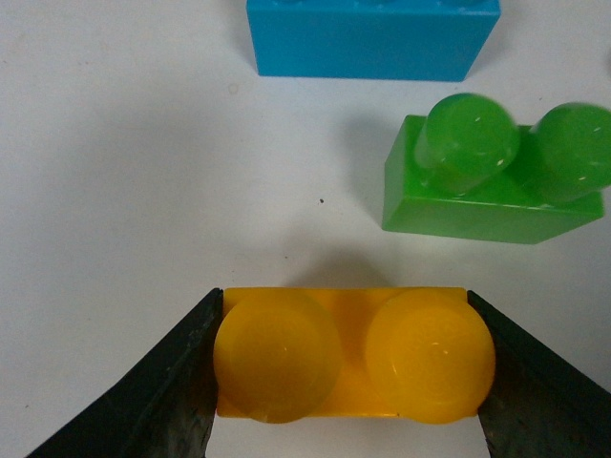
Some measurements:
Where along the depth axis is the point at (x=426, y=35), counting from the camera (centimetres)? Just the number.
14.6
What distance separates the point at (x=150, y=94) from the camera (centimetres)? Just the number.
17.4
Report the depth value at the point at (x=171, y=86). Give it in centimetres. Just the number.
17.5
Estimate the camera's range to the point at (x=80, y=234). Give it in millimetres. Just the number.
154
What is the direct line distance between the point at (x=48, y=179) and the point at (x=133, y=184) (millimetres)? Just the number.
37
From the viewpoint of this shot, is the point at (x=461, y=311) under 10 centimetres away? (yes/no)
Yes.
